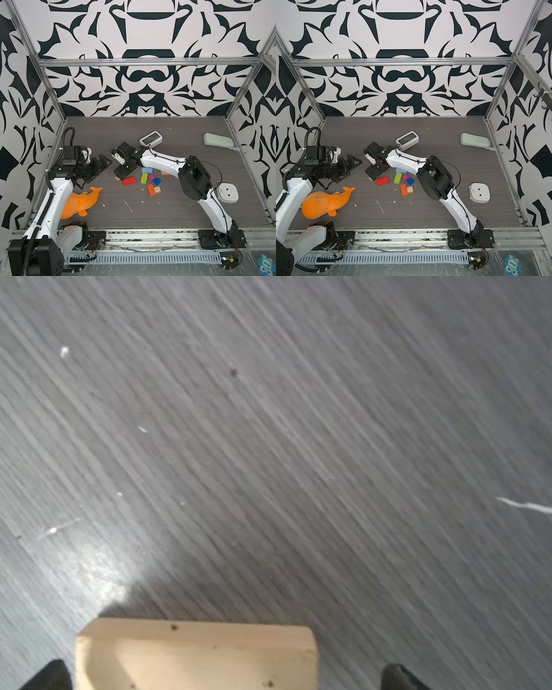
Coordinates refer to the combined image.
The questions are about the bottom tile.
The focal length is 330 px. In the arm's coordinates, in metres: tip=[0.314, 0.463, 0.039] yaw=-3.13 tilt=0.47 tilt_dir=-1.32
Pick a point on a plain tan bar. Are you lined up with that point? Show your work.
Plain tan bar: at (198, 675)
Going straight down, the gripper lands at: (227, 668)
Gap right in the picture ~ -0.009 m
Gap up in the picture ~ -0.002 m
Picture right, in the arm's axes = (cos(yaw), sin(yaw)) = (cos(-3.13), sin(-3.13)) = (-1.000, -0.012)
Picture up, in the arm's axes = (-sin(yaw), cos(yaw)) = (0.012, -1.000)
Move = gap right * picture right + gap up * picture up = -0.009 * (-1.000, -0.012) + (-0.002) * (0.012, -1.000) = (0.009, 0.002) m
New position = tip + move = (0.314, 0.463) + (0.009, 0.002) = (0.323, 0.465) m
Distance to move = sqrt(0.009**2 + 0.002**2) = 0.009 m
Lined up (within 0.02 m)? 0.009 < 0.02, so yes
